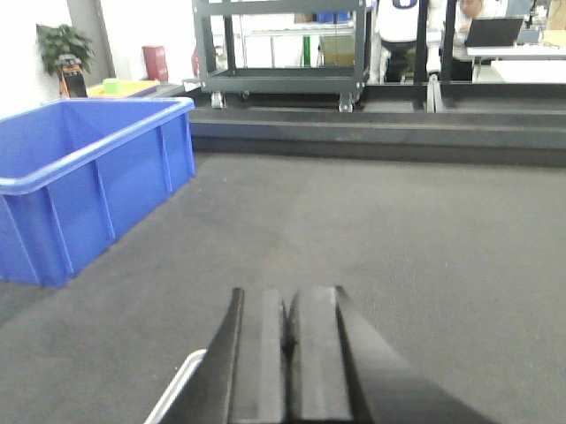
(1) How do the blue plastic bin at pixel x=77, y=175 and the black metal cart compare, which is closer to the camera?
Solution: the blue plastic bin
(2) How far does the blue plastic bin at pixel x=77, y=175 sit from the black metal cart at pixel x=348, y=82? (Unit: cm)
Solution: 127.7 cm
